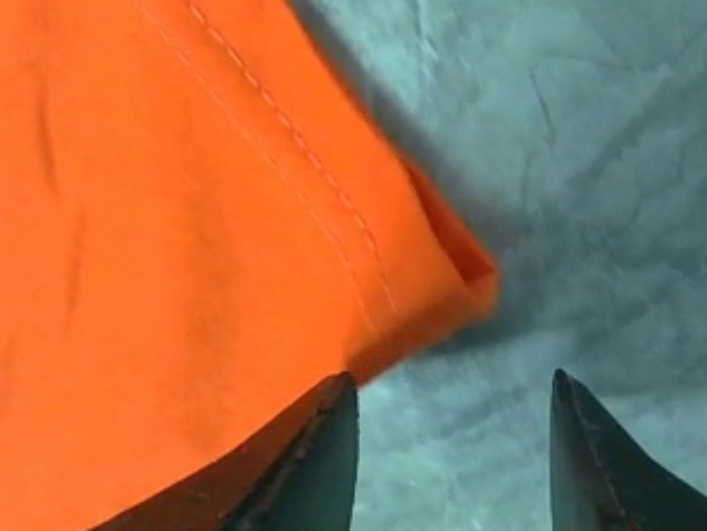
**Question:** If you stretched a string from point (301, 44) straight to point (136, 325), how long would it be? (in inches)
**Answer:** about 2.5 in

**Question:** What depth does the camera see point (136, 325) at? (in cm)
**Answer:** about 17.2 cm

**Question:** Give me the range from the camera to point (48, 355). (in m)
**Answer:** about 0.182 m

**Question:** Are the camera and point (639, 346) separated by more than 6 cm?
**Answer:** yes

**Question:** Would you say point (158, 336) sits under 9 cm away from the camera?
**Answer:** no

